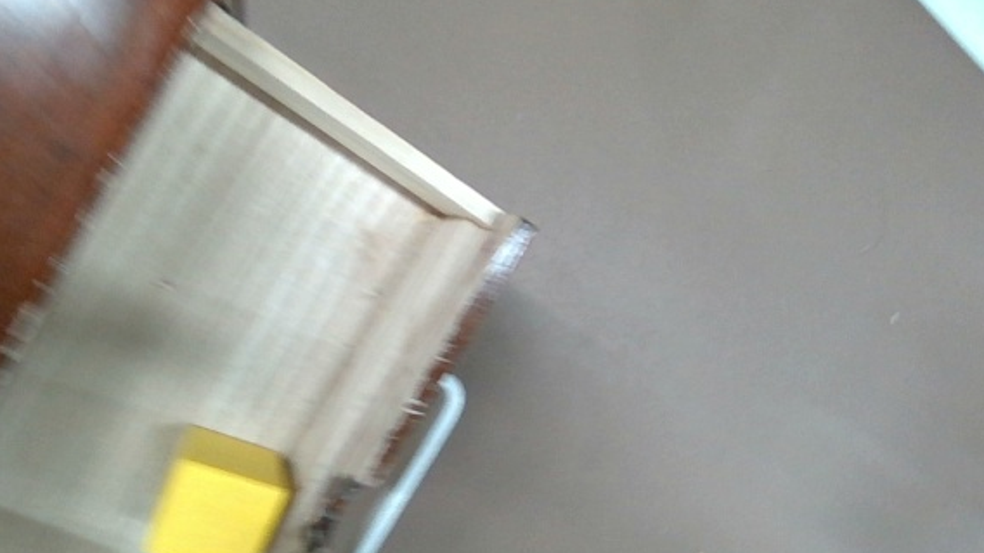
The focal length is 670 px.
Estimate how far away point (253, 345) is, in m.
0.341
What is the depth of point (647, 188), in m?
0.516
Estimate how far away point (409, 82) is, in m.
0.454
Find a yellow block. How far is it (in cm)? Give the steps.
Location: (226, 496)
Edges: (165, 487), (278, 525)
Size in the image = √((278 - 165)² + (525 - 487)²) = 119 px
Real size ≈ 5.4 cm
Distance from the camera = focal length · real size / size in the image = 670 · 5.4 / 119 = 30.4 cm
